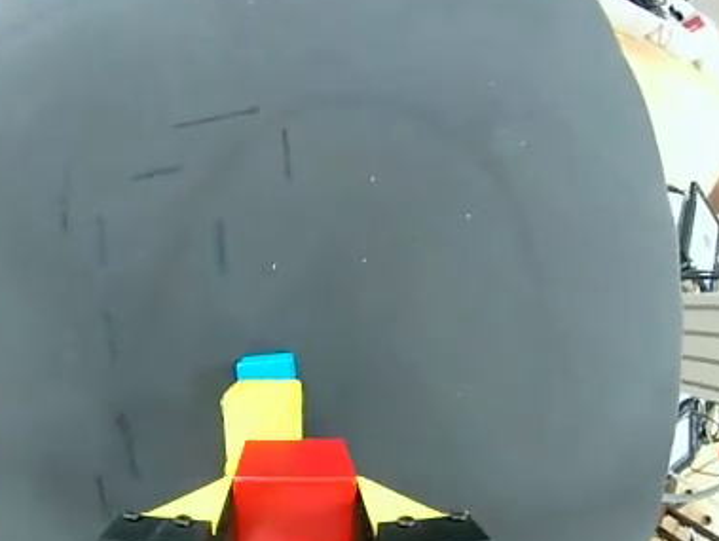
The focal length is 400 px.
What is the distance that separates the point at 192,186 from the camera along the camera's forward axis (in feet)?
0.784

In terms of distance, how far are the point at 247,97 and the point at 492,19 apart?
0.718 feet

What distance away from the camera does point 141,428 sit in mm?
218

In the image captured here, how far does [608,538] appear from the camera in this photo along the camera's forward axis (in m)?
0.251

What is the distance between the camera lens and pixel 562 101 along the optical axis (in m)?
0.281

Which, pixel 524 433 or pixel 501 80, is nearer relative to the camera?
pixel 524 433

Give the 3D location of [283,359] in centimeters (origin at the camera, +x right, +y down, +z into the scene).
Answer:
(-4.1, 4.9, 21.2)

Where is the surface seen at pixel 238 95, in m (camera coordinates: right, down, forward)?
(-0.078, -0.123, 0.249)

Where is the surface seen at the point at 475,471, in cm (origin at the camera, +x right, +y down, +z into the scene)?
(8.4, 13.3, 24.1)

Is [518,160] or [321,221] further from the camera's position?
[518,160]

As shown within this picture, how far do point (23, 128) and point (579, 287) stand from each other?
45.3cm

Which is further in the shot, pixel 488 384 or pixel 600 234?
pixel 600 234

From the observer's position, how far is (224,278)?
235mm

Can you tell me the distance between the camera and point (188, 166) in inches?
9.45

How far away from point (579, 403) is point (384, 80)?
0.885 feet

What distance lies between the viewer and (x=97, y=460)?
21.0 centimetres

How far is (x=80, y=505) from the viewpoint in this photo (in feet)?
0.666

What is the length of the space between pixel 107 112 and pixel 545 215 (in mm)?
325

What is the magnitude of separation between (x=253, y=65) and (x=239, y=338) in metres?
0.192

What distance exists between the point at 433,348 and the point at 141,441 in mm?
202

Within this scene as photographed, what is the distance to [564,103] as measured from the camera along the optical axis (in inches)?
11.06
